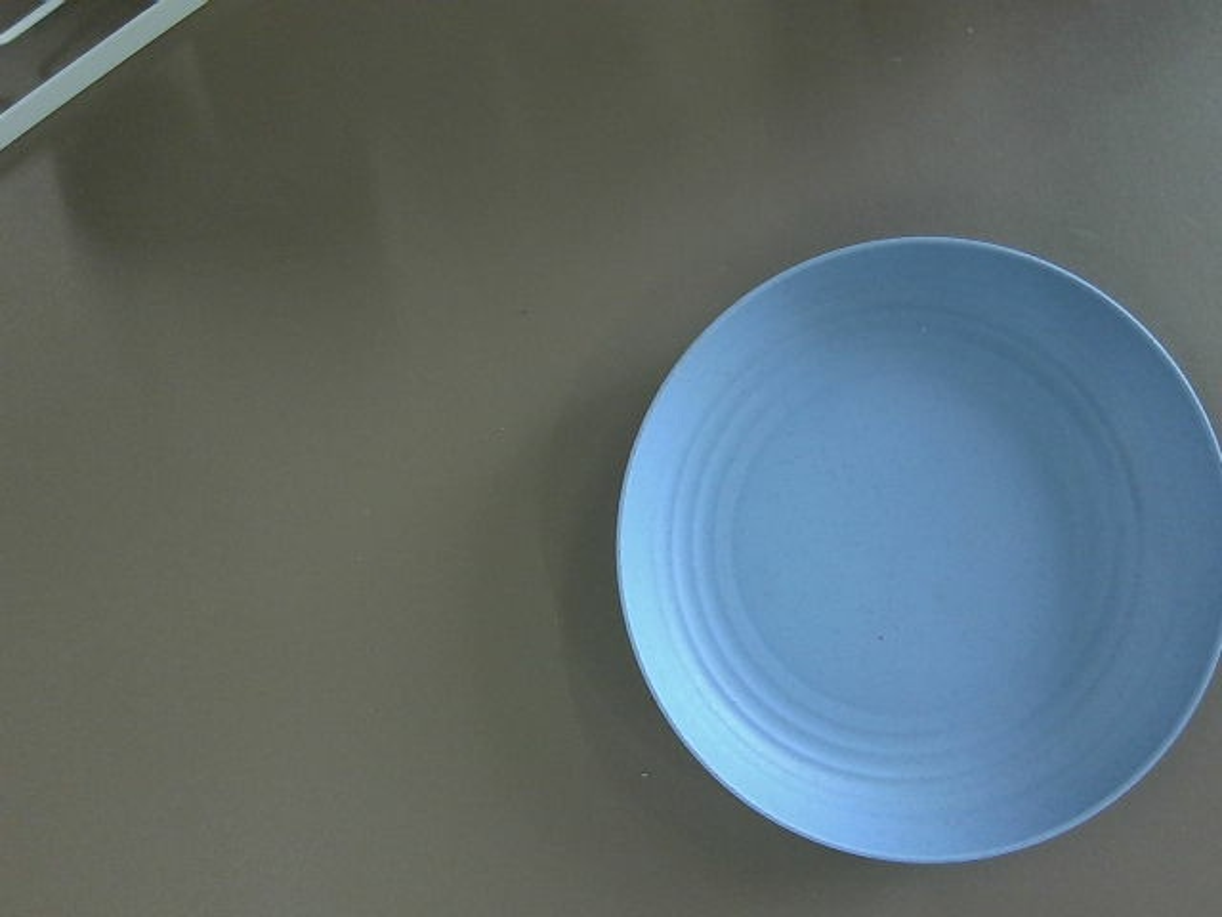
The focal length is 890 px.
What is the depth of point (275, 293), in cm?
34.6
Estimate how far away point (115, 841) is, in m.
0.34
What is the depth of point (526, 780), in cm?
34.2
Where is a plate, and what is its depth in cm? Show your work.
Pixel: (927, 545)
Endpoints: (919, 237), (919, 862)
Apparent span = 862 - 237 = 625 px
Actual span ≈ 22.8 cm
Depth = focal length × actual span / apparent span = 890 × 22.8 / 625 = 32.5 cm
